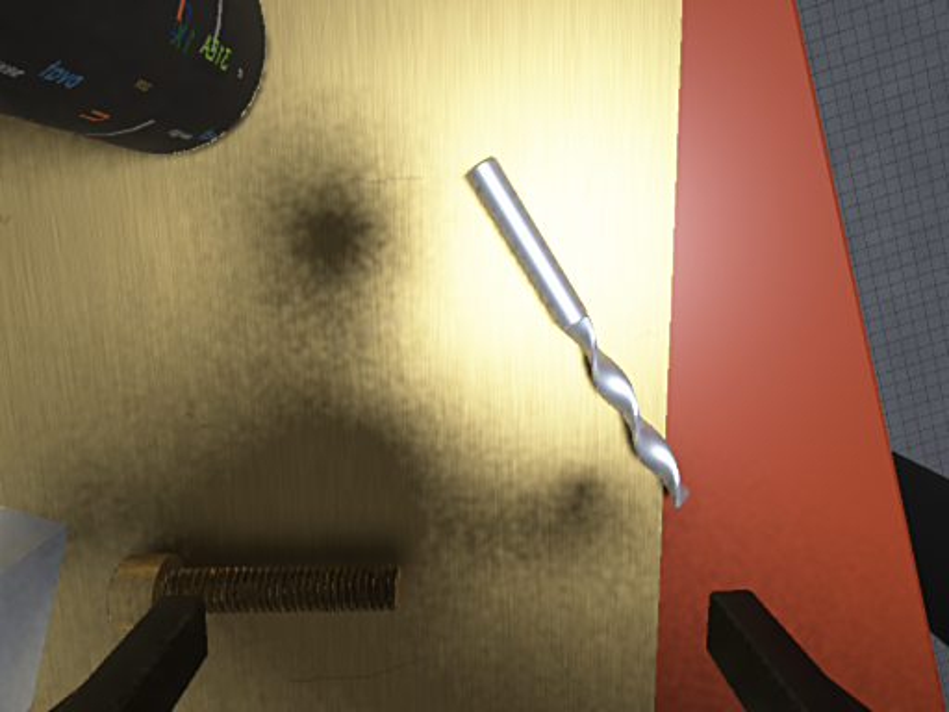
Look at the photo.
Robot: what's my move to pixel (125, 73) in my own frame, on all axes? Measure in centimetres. The move is 5.5 centimeters to the left, 8.8 centimeters up and 1.8 centimeters forward.
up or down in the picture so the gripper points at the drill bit Up from the camera's view.
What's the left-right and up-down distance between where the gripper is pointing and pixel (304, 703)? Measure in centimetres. Move the gripper 4.5 centimeters to the left and 7.0 centimeters down.
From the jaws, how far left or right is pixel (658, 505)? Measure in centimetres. Best guess: 5.5 centimeters to the right.
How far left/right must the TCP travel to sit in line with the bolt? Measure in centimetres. 5.4 centimeters to the left.
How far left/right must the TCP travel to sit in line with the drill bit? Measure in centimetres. That's 2.8 centimeters to the right.
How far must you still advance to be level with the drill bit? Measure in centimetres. About 6.1 centimeters.
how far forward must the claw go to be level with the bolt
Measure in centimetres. Still 6.0 centimeters.
